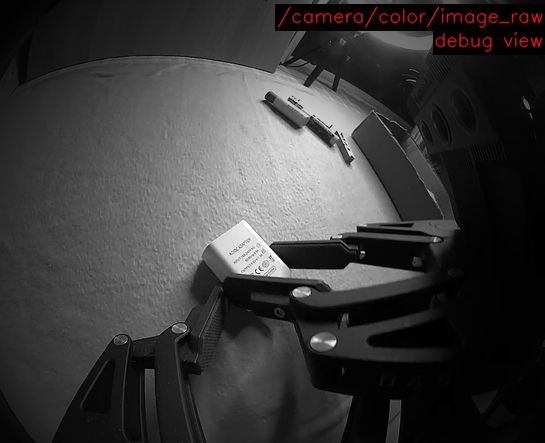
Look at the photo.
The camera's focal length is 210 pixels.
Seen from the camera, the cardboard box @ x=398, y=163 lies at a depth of 10.2 inches.
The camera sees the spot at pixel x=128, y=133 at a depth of 5.6 inches.
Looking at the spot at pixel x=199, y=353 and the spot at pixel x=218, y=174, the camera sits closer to the spot at pixel x=199, y=353.
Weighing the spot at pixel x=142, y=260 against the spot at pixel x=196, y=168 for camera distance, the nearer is the spot at pixel x=142, y=260.
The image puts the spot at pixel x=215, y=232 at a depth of 5.6 inches.
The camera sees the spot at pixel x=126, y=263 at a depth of 4.2 inches.
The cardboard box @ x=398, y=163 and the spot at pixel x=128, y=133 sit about 13.4 inches from each other.
